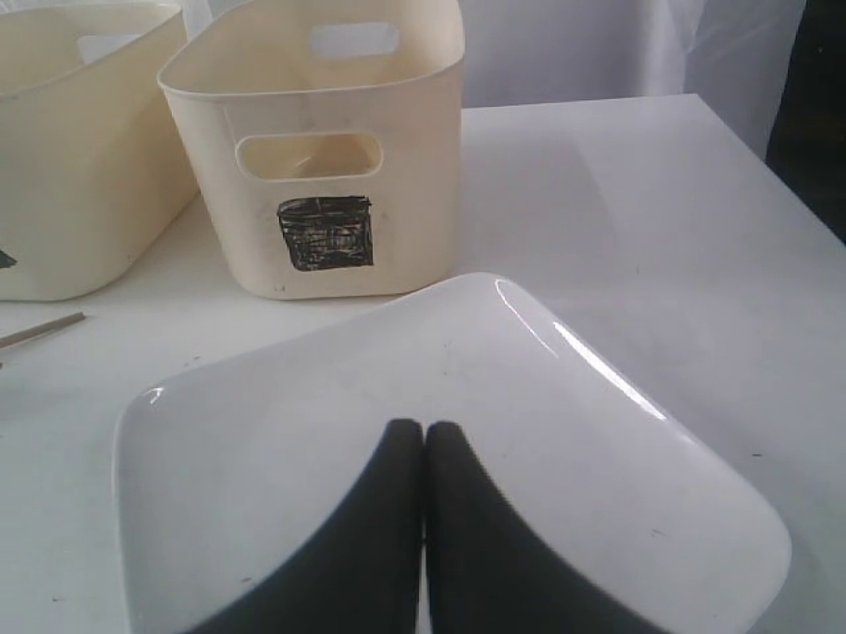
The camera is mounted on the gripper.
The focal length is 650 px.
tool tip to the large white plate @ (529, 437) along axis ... 17.4 cm
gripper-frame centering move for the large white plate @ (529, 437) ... 5.6 cm right, 10.9 cm down
